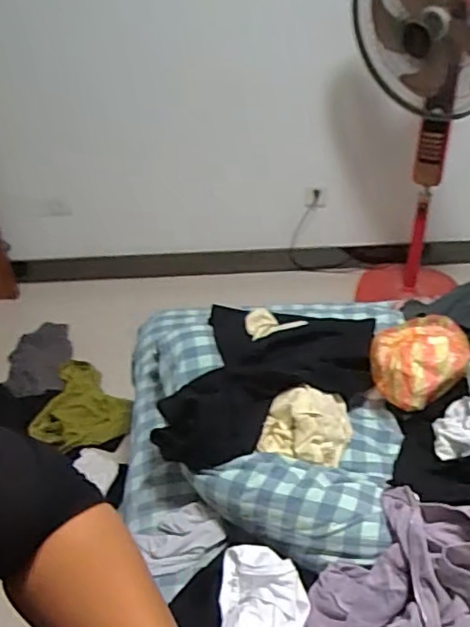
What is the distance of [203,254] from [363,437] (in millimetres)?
1501

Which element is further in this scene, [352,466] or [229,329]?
[229,329]

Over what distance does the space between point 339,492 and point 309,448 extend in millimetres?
117

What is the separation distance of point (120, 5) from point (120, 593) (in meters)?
1.275

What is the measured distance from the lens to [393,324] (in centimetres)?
125.6

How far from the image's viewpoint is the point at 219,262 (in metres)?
2.469

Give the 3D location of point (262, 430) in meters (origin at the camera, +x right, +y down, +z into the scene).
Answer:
(0.049, 0.206, 1.008)

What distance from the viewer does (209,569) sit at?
0.909 m

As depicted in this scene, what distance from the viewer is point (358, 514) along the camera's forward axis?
33.24 inches

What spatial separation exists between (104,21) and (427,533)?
1284 millimetres

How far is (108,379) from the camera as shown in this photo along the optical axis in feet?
6.479

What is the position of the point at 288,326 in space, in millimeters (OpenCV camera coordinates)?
(109, 30, 1200)

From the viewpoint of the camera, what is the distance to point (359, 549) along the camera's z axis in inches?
32.50

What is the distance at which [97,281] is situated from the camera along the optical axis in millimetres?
2504

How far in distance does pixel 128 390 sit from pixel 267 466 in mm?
1073

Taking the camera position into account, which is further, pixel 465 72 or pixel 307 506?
pixel 465 72

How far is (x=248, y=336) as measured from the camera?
1.143m

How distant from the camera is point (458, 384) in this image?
109.4cm

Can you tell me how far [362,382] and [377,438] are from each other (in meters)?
0.121

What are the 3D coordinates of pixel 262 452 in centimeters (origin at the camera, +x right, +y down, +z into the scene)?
(4.7, 24.1, 99.6)

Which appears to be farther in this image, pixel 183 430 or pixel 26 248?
pixel 26 248

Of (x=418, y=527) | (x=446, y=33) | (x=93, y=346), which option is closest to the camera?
(x=418, y=527)

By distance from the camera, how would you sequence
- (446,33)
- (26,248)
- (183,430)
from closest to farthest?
(183,430), (446,33), (26,248)
